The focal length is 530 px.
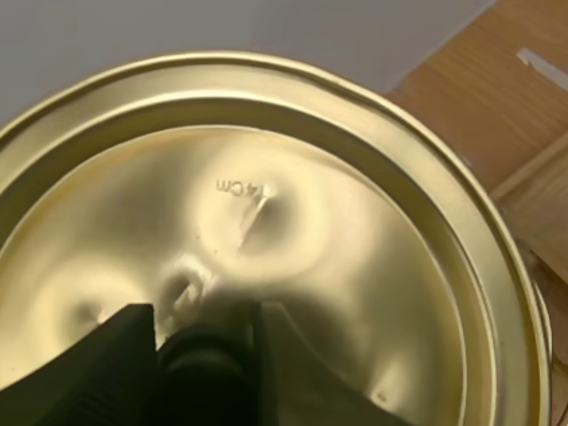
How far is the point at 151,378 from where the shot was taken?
0.380 feet

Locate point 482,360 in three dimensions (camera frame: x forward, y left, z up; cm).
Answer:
(14.0, -5.1, -3.8)

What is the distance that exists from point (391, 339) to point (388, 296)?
0.038ft

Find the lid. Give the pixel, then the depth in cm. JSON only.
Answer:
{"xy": [225, 211], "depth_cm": 14.3}

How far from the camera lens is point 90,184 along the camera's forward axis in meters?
0.142

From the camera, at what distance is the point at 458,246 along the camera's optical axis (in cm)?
13.9

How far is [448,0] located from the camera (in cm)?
46.5

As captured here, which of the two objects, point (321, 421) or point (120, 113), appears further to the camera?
point (120, 113)

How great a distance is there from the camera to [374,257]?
0.145 meters

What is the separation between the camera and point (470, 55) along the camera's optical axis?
49.5cm

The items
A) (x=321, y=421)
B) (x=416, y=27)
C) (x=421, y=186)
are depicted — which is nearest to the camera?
(x=321, y=421)

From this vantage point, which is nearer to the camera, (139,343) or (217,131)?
(139,343)

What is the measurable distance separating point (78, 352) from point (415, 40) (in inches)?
17.92

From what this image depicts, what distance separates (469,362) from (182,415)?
3.03 inches

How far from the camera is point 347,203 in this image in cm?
14.4

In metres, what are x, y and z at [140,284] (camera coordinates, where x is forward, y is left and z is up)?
(0.142, 0.039, -0.019)

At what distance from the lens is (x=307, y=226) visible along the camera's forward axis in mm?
144

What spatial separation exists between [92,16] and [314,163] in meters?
0.208
